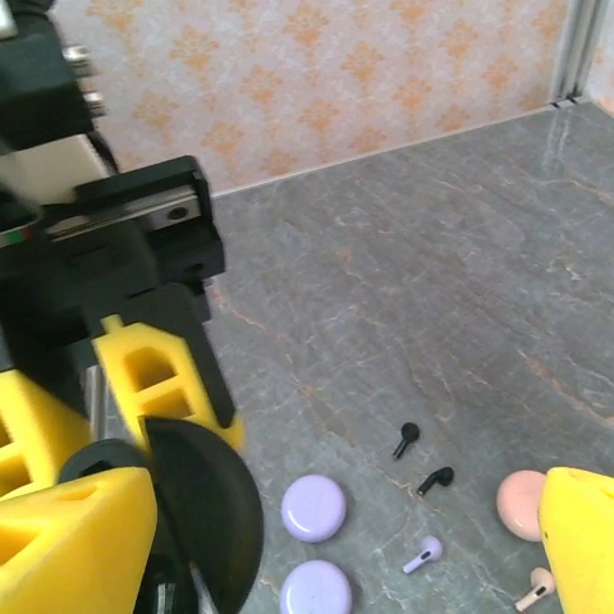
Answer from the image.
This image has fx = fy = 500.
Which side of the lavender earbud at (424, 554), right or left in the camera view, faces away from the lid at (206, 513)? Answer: Right
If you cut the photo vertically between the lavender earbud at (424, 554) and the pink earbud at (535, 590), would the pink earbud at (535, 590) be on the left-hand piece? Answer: No
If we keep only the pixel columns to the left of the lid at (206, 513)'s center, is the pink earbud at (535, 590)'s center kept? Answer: No
